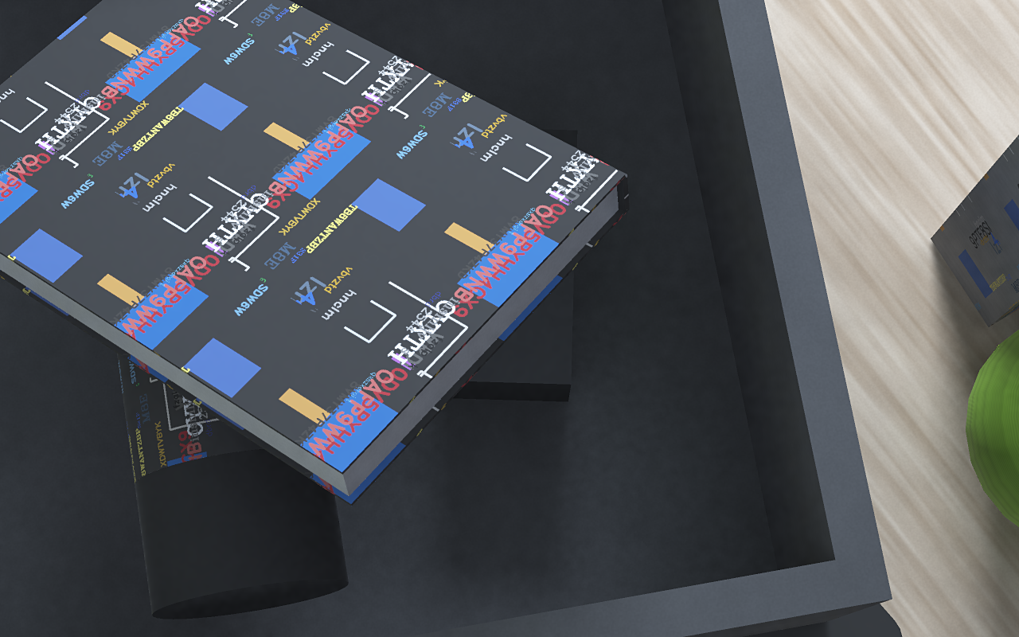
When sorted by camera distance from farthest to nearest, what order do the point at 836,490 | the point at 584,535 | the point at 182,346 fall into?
the point at 584,535, the point at 836,490, the point at 182,346

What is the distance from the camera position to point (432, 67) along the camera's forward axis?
2.361ft

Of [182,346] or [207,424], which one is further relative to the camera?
[207,424]

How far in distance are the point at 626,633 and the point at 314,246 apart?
13.9 cm

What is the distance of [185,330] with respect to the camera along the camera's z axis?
53.8 cm

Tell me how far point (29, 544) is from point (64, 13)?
0.191 metres

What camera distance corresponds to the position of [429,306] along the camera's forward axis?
536mm

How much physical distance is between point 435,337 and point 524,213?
4.7cm

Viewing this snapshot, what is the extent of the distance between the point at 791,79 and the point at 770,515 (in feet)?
0.522

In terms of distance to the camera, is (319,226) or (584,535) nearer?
(319,226)

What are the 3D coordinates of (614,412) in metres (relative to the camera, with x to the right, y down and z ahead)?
(0.036, 0.033, 0.694)

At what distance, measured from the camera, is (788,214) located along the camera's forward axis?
588 mm

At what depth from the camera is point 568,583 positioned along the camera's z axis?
683 mm

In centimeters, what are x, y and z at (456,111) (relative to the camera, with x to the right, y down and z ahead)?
(-1.5, -6.0, 57.9)

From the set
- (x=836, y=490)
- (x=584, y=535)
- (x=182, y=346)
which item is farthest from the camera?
(x=584, y=535)

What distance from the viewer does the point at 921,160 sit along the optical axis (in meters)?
0.716

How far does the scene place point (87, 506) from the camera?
0.688 meters

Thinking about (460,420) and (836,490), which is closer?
(836,490)

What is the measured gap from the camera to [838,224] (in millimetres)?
711

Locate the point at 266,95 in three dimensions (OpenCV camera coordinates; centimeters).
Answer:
(-7.1, -6.5, 58.9)

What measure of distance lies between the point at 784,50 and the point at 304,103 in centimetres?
21.3

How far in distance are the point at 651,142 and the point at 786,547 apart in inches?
6.09

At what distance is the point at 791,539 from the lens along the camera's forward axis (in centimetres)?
64.1
